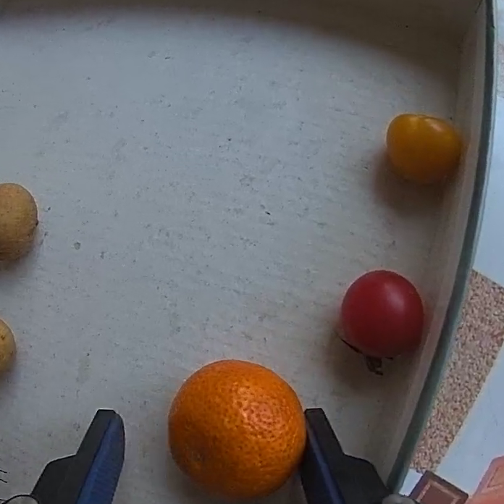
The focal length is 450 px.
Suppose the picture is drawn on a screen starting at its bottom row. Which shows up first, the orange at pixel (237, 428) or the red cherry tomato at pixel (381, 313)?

the orange

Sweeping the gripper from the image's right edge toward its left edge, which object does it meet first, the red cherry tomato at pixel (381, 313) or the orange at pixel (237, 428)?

the red cherry tomato

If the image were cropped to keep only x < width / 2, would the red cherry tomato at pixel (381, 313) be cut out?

yes

